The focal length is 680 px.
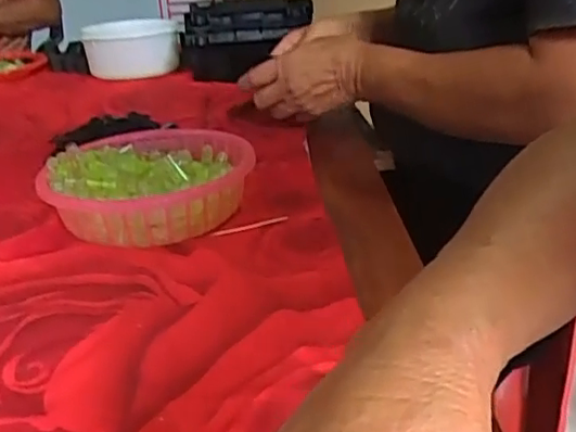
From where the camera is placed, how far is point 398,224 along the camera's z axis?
52.8 centimetres

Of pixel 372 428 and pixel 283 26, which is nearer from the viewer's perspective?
pixel 372 428

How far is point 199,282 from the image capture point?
0.450m

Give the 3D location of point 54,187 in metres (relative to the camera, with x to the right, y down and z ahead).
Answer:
(-0.173, -0.021, 0.505)

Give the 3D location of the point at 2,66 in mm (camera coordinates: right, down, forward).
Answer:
(-451, -236, 1079)

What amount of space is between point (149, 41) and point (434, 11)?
0.487m

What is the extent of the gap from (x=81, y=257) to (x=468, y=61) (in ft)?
1.159

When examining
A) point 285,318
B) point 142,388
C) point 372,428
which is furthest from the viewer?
point 285,318

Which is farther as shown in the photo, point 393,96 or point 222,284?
point 393,96

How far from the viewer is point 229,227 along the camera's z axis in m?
0.530

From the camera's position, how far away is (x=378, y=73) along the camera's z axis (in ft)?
2.152

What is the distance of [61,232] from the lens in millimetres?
518

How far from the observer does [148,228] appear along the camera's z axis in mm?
492

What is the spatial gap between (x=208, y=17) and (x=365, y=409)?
0.894 m

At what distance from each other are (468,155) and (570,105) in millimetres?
151

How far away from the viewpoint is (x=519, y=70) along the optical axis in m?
0.522

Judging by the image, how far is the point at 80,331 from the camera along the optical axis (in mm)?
410

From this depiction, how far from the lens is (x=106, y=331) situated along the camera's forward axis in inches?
15.89

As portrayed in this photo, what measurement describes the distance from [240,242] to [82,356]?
0.161 metres

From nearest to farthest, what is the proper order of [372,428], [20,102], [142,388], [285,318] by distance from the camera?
[372,428] → [142,388] → [285,318] → [20,102]

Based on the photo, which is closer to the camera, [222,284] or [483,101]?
[222,284]

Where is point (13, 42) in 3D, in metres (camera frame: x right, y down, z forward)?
(-0.550, -0.347, 1.368)
